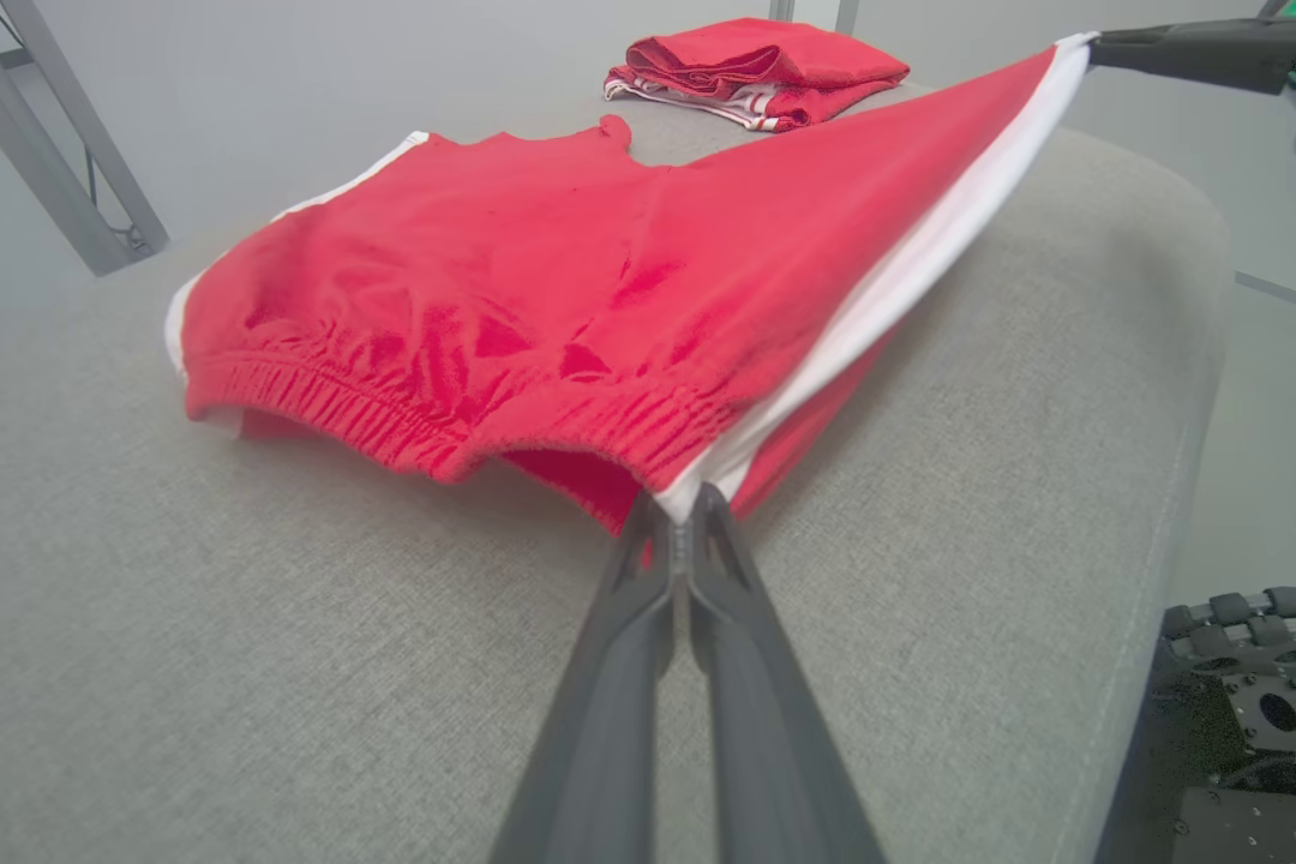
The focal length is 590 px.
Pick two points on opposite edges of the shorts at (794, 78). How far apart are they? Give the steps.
Real size ~ 21.4 cm
Endpoints: (626, 59), (888, 89)
Size in the image = sqrt((888 - 626)**2 + (89 - 59)**2) = 264 px
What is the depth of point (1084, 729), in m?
0.160
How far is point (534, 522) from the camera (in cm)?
18.4
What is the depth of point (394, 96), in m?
0.631
